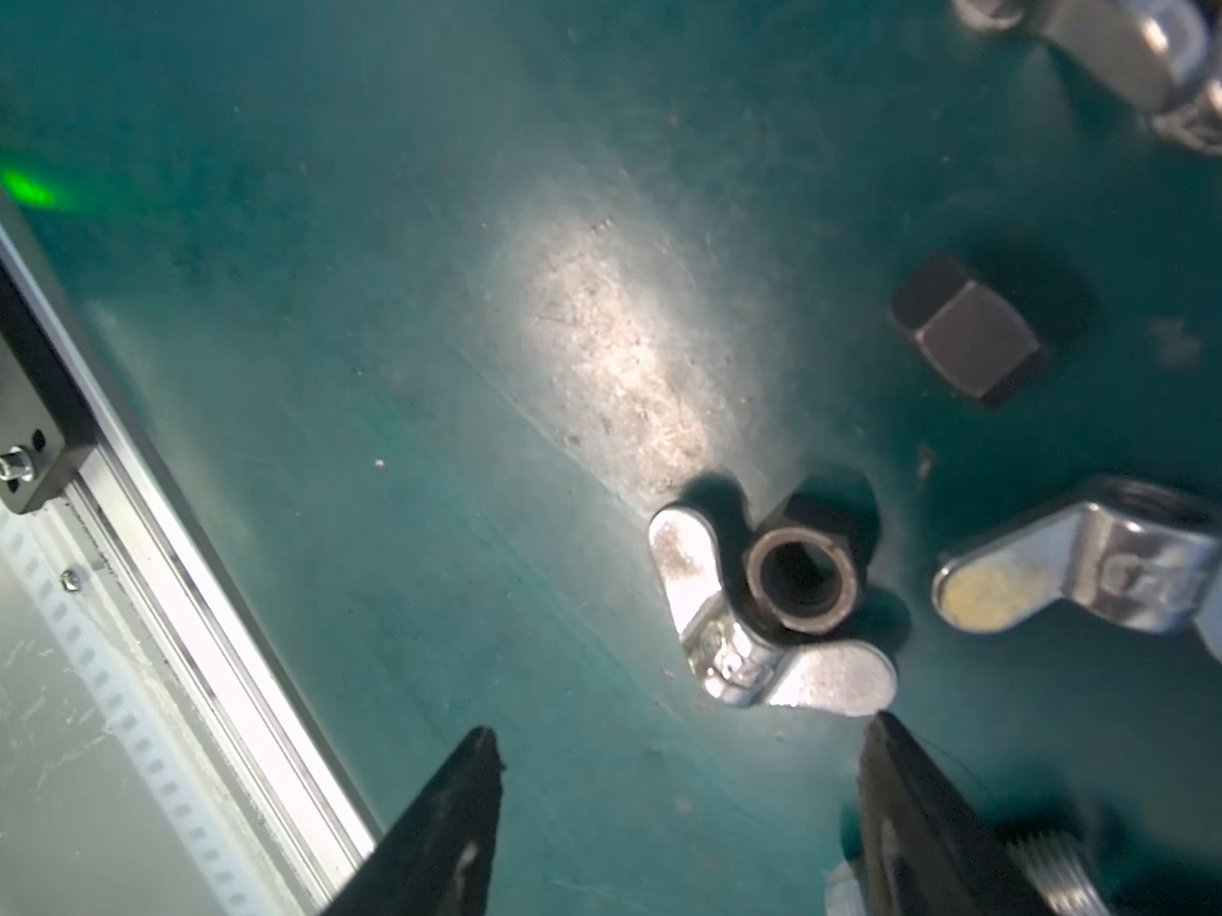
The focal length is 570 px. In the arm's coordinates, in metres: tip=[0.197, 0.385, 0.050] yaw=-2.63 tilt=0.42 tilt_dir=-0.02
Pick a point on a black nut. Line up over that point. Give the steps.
Black nut: pixel (799, 578)
Going straight down, the gripper lands at: (701, 678)
Offset right in the picture ≈ 0.017 m
Offset up in the picture ≈ 0.020 m
Picture right, in the arm's axes = (cos(yaw), sin(yaw)) = (cos(-2.63), sin(-2.63)) = (-0.872, -0.490)
Picture up, in the arm's axes = (-sin(yaw), cos(yaw)) = (0.490, -0.872)
Move = offset right * picture right + offset up * picture up = 0.017 * (-0.872, -0.490) + 0.020 * (0.490, -0.872) = (-0.005, -0.026) m
New position = tip + move = (0.197, 0.385) + (-0.005, -0.026) = (0.192, 0.359) m
Distance to move = sqrt((-0.005)^2 + (-0.026)^2) = 0.026 m
Already lined up (within 0.02 m)? 0.026 >= 0.02, so no
